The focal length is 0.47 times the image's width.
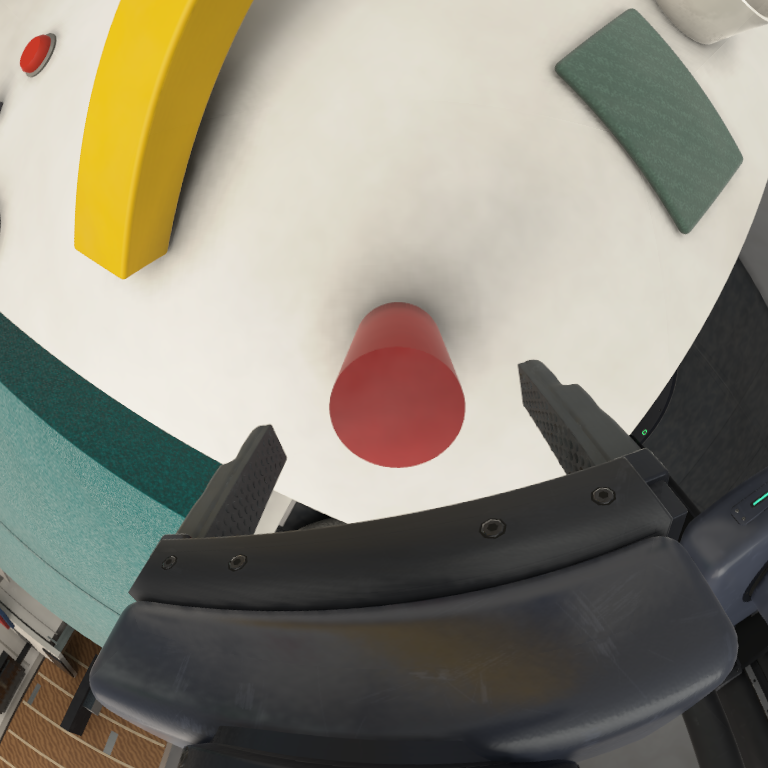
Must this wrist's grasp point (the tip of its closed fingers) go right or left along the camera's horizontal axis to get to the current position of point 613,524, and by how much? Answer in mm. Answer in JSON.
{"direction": "right", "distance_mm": 32}

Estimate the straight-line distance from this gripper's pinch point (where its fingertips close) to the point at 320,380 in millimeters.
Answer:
120

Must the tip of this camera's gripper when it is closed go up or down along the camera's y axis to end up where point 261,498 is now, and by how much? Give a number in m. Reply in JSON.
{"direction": "down", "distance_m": 0.032}

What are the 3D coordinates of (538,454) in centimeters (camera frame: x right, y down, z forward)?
(13.0, 5.9, 28.2)

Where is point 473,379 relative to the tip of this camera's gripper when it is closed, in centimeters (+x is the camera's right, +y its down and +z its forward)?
(6.0, -1.7, 10.2)

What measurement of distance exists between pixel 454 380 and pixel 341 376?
4.8 centimetres

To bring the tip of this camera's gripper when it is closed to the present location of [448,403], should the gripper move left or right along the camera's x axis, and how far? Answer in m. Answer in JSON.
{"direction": "right", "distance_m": 0.023}

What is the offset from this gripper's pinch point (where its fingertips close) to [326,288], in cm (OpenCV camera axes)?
(-4.3, -7.7, 8.1)

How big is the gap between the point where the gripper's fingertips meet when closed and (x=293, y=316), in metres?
0.127

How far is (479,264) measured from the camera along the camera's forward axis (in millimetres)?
225

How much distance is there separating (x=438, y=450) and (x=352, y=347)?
66mm

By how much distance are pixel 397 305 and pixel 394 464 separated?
105 millimetres

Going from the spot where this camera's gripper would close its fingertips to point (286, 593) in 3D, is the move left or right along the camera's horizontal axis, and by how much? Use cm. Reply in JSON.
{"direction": "left", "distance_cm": 2.2}

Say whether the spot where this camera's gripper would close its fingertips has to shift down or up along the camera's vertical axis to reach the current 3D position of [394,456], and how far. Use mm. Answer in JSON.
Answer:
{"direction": "down", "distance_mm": 21}

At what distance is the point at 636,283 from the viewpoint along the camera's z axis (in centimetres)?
22.1

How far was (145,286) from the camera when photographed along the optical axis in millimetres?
237

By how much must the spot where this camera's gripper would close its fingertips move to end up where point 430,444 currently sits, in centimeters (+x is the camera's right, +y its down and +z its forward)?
(1.7, 1.4, 0.9)

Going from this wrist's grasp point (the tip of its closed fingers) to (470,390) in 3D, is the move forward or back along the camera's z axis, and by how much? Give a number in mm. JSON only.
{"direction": "forward", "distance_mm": 106}

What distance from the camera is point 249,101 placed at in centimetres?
18.3

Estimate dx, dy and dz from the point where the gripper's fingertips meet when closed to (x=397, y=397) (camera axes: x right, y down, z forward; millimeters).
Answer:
(1, -8, 0)
